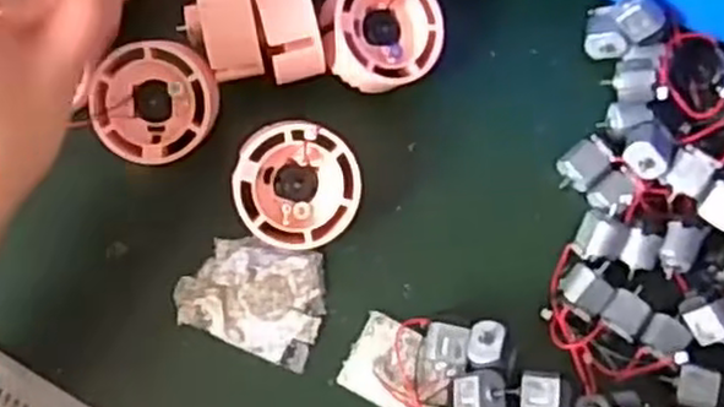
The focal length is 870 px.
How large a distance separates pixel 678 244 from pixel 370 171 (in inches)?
5.57

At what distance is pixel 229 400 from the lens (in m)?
0.459

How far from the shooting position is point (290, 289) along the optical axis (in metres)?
0.391

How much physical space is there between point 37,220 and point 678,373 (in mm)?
296

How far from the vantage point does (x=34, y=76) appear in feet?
0.973

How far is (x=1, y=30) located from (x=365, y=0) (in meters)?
0.166

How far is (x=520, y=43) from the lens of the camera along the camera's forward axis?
0.428m

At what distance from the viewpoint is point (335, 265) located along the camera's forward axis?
1.302ft

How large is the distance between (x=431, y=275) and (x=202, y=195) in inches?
4.82

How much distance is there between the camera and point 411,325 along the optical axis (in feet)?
1.274

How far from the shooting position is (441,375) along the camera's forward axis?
1.244 ft

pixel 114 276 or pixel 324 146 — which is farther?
pixel 114 276

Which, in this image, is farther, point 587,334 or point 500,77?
point 500,77

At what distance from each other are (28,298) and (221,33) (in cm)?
15.7

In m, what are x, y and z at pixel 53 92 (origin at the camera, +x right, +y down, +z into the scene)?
(-0.108, -0.039, 0.301)

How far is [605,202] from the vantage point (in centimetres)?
39.4

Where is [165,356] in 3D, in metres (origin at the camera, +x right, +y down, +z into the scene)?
(-0.101, 0.078, 0.447)

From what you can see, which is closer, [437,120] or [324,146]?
[324,146]

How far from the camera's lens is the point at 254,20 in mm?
379

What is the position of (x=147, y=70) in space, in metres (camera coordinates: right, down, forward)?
(-0.098, -0.060, 0.390)

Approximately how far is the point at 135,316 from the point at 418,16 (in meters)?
0.205
